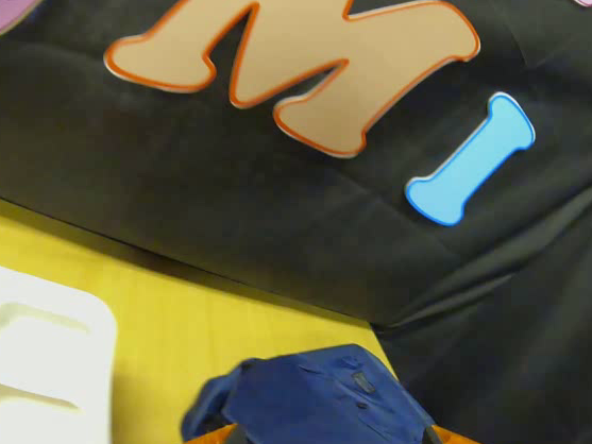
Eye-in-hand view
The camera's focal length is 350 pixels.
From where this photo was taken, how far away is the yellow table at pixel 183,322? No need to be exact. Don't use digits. Forty-nine centimetres
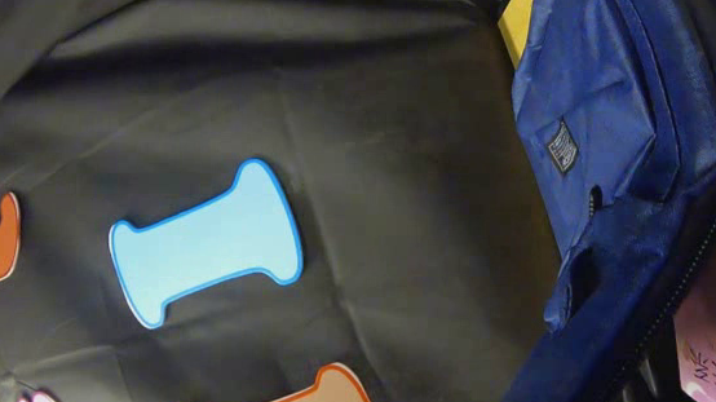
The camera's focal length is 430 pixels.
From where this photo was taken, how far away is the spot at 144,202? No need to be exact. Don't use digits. Fifty-nine centimetres
